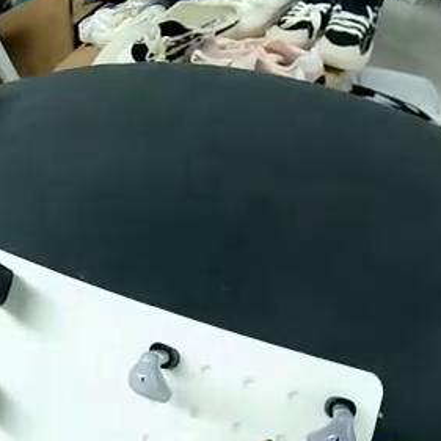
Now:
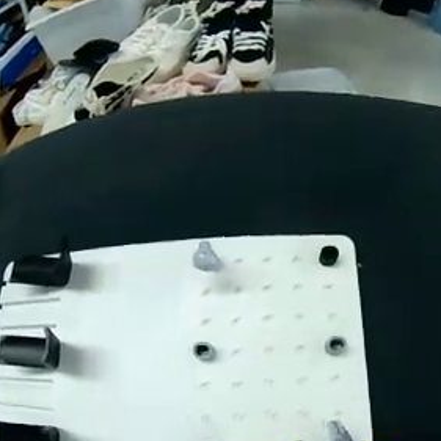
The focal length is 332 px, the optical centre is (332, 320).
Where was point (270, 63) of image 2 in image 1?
[364, 54]
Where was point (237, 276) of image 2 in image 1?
[199, 388]
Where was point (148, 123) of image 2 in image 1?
[169, 90]
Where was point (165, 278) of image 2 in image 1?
[106, 350]
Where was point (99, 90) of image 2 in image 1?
[164, 28]
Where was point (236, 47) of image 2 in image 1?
[331, 25]
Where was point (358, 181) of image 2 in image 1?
[422, 275]
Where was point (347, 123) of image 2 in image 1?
[435, 174]
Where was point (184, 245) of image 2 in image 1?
[141, 309]
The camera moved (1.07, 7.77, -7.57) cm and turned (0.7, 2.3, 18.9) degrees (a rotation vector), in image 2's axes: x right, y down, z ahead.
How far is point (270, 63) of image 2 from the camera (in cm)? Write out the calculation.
Same point in image 1: (364, 54)
Lens distortion: too large to triangulate
Estimated depth ≈ 57.9 cm
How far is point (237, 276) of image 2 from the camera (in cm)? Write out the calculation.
Same point in image 1: (199, 388)
Lens distortion: too large to triangulate
Estimated depth ≈ 20.8 cm
